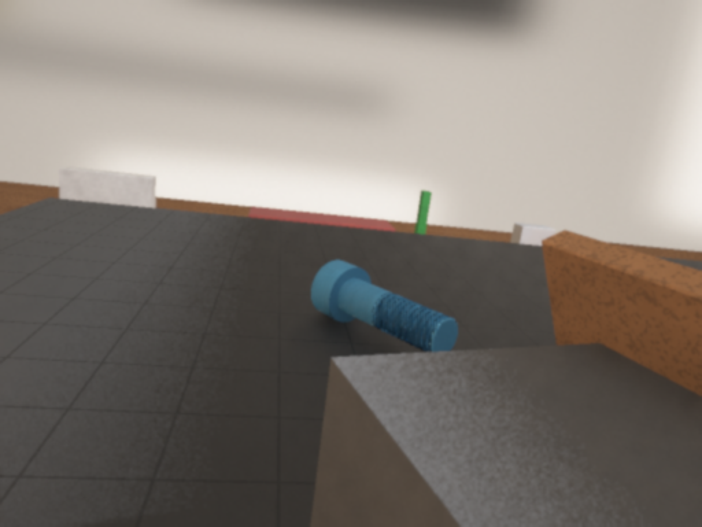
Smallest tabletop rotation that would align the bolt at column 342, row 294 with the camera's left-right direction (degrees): 48
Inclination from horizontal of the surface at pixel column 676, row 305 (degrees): 66
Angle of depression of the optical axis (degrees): 14
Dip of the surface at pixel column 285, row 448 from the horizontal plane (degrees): 0
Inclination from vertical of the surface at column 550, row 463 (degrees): 90
